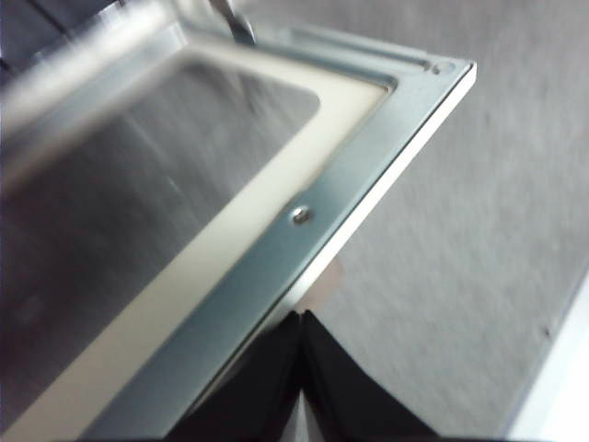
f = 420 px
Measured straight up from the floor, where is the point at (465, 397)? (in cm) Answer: 0 cm
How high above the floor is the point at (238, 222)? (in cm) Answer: 10 cm
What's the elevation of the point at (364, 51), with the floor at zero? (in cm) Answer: 11 cm
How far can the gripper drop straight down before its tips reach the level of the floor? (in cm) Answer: 13 cm
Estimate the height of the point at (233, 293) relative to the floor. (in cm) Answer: 12 cm
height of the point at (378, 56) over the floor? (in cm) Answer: 11 cm
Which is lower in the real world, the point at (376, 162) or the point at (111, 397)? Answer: the point at (111, 397)
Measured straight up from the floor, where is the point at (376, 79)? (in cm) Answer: 11 cm
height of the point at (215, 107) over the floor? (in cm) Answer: 0 cm
